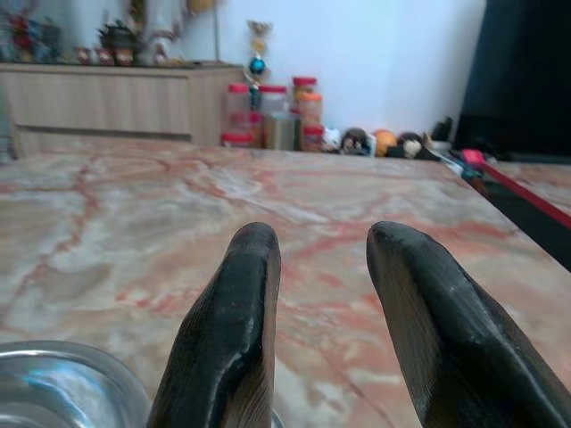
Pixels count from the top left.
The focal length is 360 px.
From where the picture was taken, the point at (281,382) is about 23.9 cm away.
Relative to the camera, the point at (209,201) sits at a depth of 53.1 cm.
Seen from the camera, the point at (243,237) lies at a depth of 8.8 cm.
The camera sees the point at (407,250) at a depth of 7.5 cm.
Along the camera's viewing axis, the point at (197,82) is 94.6 cm out.
Between the point at (310,241) and the point at (108,201), the one that comes first in depth is the point at (310,241).
The Euclidean distance from the point at (209,201) to the point at (407,250) measures 47.6 cm.
